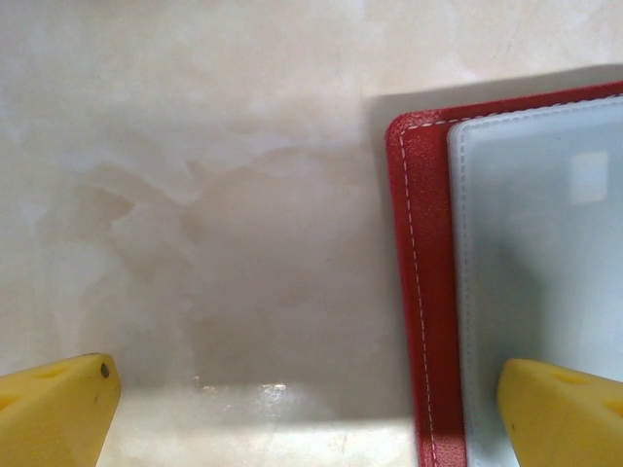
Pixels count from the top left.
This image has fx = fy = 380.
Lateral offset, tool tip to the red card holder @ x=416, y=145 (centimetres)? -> 2.5 centimetres right
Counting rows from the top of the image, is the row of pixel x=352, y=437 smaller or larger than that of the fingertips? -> larger
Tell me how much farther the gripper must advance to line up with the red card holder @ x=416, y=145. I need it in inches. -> 0.7 inches
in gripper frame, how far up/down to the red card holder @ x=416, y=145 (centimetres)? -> 5.2 centimetres up
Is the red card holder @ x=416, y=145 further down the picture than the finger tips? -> no
